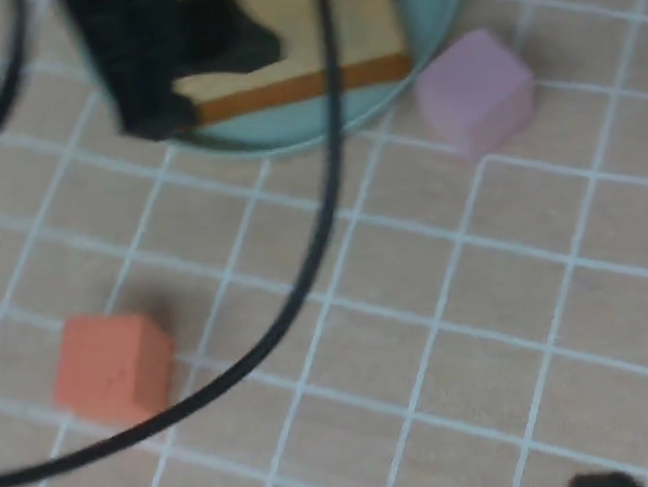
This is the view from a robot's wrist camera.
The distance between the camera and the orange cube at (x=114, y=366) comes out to 40 cm.
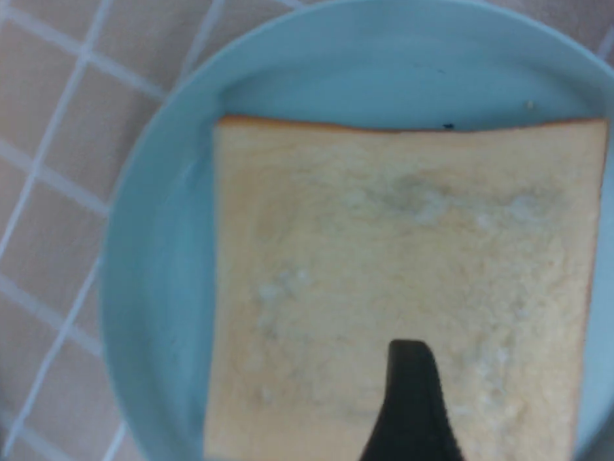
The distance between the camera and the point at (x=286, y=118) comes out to 20 cm.
